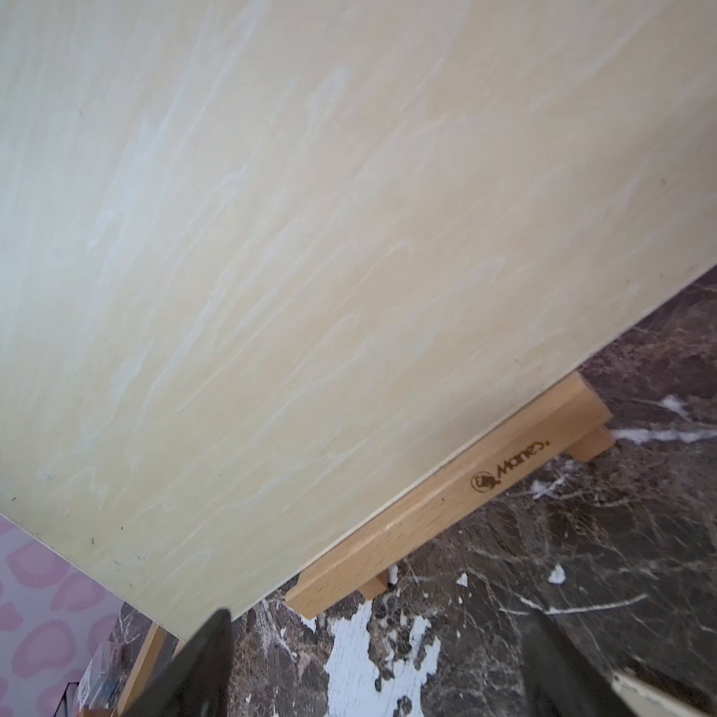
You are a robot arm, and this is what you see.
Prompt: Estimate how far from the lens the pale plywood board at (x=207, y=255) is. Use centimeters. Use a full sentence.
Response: The camera is separated from the pale plywood board at (x=207, y=255) by 16.6 centimeters.

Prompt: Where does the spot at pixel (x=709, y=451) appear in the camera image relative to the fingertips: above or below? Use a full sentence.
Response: The spot at pixel (x=709, y=451) appears above the fingertips in the camera image.

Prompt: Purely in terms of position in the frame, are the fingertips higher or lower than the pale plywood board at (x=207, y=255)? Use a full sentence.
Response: The fingertips are lower in the frame.

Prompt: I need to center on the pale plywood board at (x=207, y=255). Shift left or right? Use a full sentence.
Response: To line up with the pale plywood board at (x=207, y=255), the gripper must shift left.

